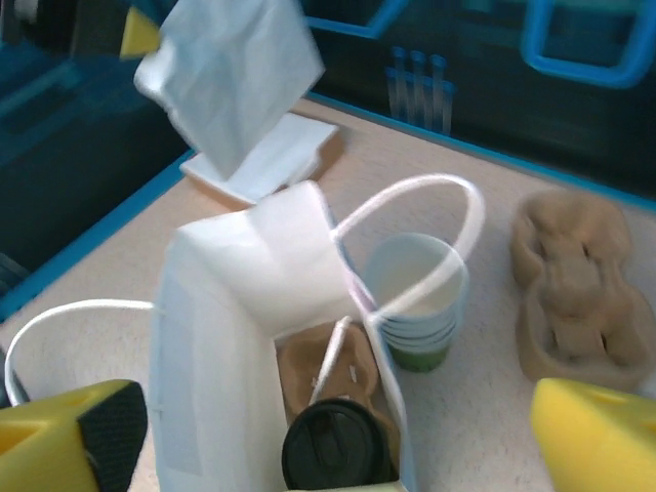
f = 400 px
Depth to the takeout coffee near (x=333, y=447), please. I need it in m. As far as I can tell, the takeout coffee near (x=333, y=447) is 0.32 metres from the camera.
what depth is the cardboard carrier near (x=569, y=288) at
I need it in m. The camera is separated from the cardboard carrier near (x=569, y=288) by 0.39 metres.
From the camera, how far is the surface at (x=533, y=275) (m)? The distance from the camera to the surface at (x=533, y=275) comes out to 0.41 metres.
